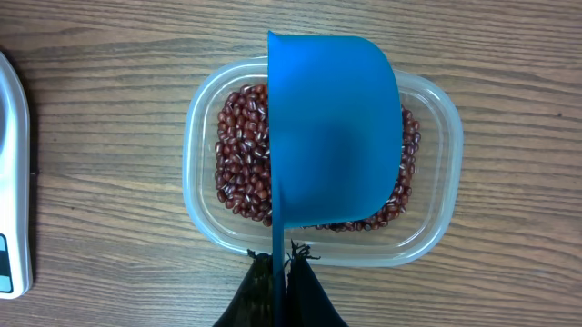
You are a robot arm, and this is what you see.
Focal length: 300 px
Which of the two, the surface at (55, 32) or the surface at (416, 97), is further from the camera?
The surface at (55, 32) sits farther back.
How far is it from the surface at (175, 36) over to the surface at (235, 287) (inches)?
roughly 8.4 inches
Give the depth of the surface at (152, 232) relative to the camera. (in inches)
Estimated at 9.8 inches.
